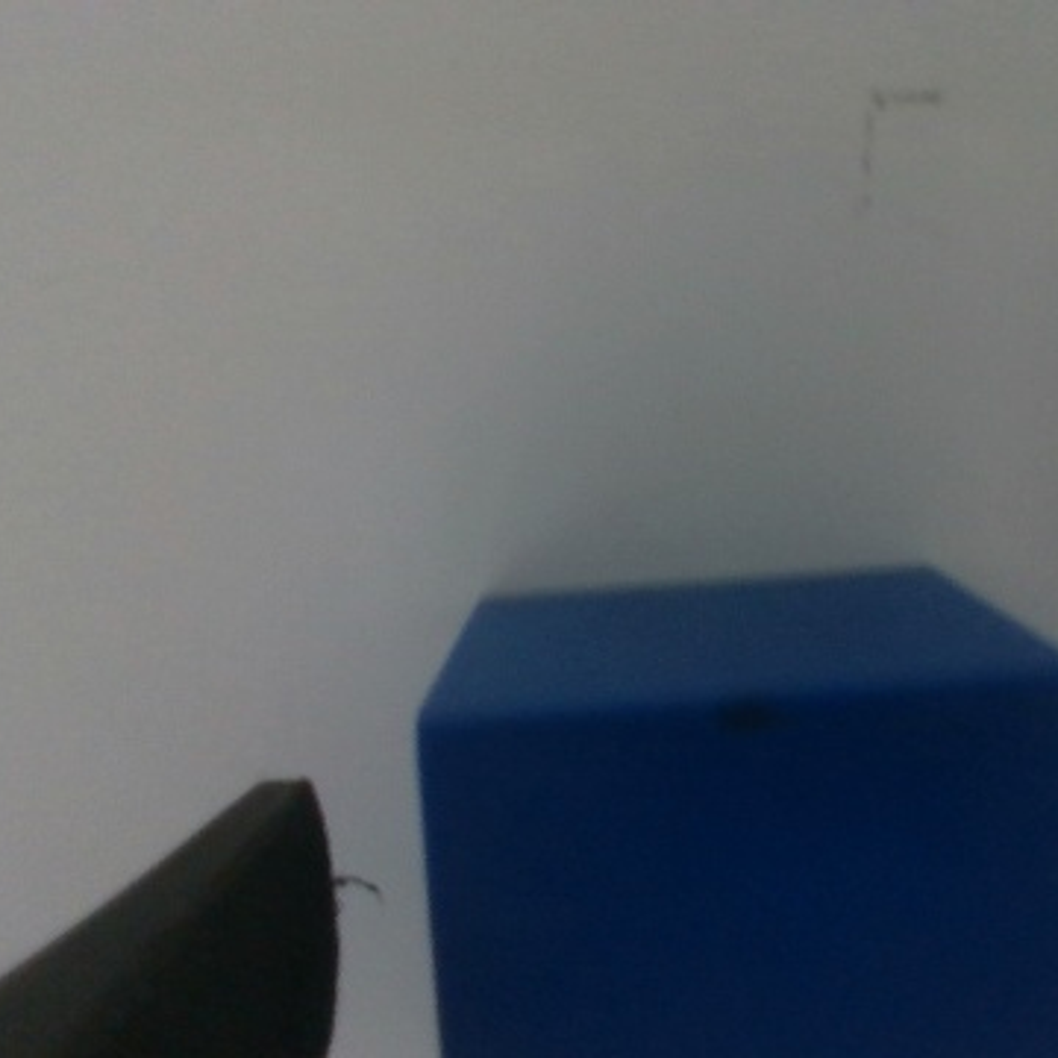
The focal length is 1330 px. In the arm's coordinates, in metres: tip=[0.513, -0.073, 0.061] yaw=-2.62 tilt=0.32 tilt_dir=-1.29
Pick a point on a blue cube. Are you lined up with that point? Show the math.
Blue cube: at (759, 815)
Where the gripper would land: (761, 855)
Offset right in the picture: about -0.001 m
Offset up in the picture: about 0.008 m
Picture right, in the arm's axes = (cos(yaw), sin(yaw)) = (cos(-2.62), sin(-2.62)) = (-0.867, -0.498)
Picture up, in the arm's axes = (-sin(yaw), cos(yaw)) = (0.498, -0.867)
Move = offset right * picture right + offset up * picture up = -0.001 * (-0.867, -0.498) + 0.008 * (0.498, -0.867) = (0.005, -0.006) m
New position = tip + move = (0.513, -0.073) + (0.005, -0.006) = (0.518, -0.079) m
Distance to move = sqrt(0.005^2 + (-0.006)^2) = 0.008 m
Lined up (within 0.02 m)? 0.008 < 0.02, so yes
